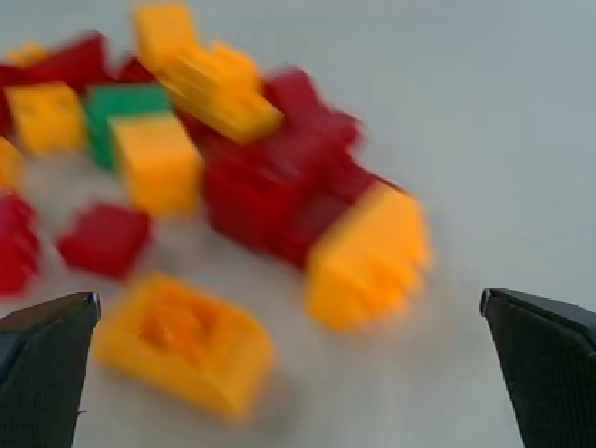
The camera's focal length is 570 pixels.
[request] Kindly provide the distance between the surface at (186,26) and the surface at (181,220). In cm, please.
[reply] 12.4 cm
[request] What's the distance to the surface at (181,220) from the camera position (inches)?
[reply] 10.2 in
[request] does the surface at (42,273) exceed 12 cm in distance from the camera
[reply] yes
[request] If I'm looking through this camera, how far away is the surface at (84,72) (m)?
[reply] 0.294 m
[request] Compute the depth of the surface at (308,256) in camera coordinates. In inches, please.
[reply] 8.9 in
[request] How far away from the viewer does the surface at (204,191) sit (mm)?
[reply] 241 mm
